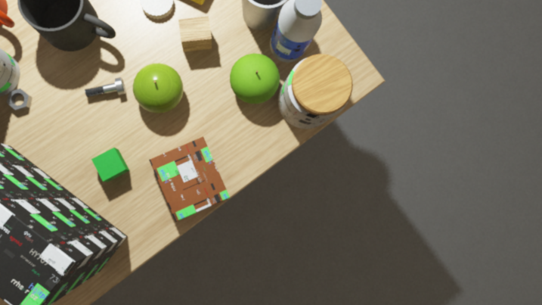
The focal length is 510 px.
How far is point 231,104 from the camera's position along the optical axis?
71.0cm

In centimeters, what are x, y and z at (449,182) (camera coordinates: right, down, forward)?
(53.1, 9.0, 154.0)

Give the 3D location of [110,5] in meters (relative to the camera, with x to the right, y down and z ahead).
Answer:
(-0.223, -0.204, 0.702)

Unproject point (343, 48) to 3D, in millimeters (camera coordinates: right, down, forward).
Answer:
(104, -149, 734)

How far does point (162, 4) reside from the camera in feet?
2.281

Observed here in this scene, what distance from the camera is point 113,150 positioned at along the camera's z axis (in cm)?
65.5

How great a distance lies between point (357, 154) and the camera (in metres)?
1.516

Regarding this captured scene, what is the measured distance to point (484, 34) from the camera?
1592 mm

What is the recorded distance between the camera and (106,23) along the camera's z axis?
629 millimetres

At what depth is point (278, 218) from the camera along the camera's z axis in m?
1.475

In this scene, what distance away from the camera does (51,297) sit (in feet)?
1.447

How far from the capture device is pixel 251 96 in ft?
2.180

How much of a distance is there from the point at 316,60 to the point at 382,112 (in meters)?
0.973
